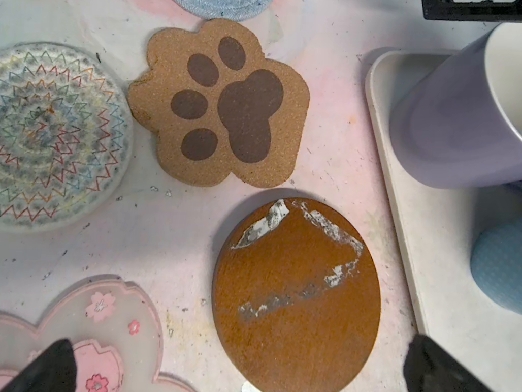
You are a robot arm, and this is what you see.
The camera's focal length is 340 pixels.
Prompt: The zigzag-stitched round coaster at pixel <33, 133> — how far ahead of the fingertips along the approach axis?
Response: 0.121 m

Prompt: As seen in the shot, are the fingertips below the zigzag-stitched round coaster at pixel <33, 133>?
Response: yes

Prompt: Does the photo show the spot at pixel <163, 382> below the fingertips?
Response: yes

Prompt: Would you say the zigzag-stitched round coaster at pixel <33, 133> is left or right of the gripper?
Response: left

